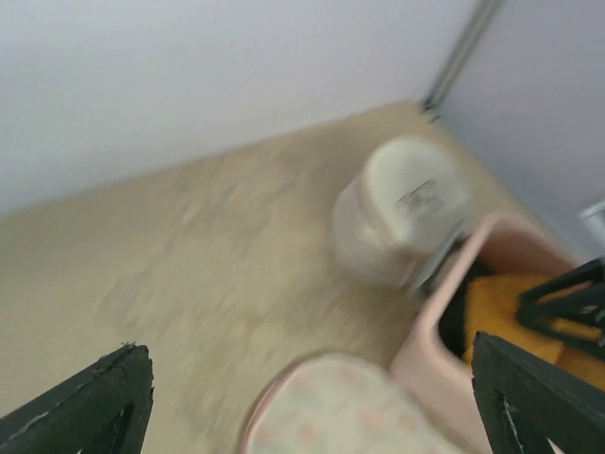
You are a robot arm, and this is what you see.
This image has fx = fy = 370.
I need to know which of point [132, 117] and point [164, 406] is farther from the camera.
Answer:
I'd go with point [132, 117].
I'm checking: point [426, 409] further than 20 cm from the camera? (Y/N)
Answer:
Y.
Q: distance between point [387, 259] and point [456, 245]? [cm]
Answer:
approx 8.3 cm
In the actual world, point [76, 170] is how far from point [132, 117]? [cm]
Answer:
My estimate is 10.2 cm.
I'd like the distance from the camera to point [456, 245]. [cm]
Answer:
Point [456, 245] sits about 40.2 cm away.
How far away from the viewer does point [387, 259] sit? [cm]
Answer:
Its depth is about 44.9 cm.
